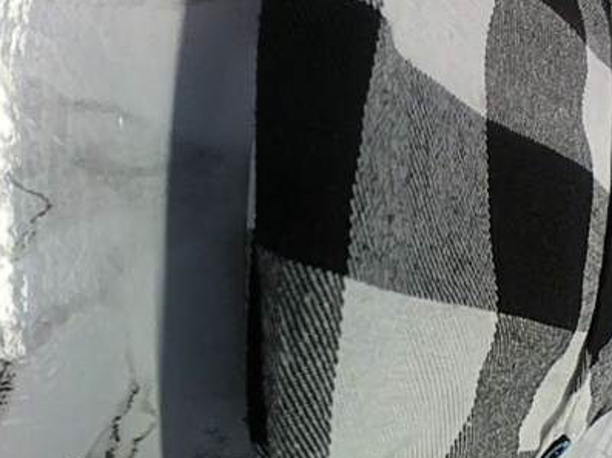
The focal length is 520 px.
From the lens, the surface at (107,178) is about 3.2 in away.
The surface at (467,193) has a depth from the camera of 3.6 in.
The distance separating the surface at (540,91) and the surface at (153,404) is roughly 4.1 in.
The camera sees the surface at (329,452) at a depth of 2.9 in.
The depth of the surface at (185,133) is 3.6 in.
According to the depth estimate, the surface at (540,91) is 4.3 in from the camera.
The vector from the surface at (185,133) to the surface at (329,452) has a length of 2.3 in.
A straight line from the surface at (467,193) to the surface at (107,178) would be 2.5 in long.
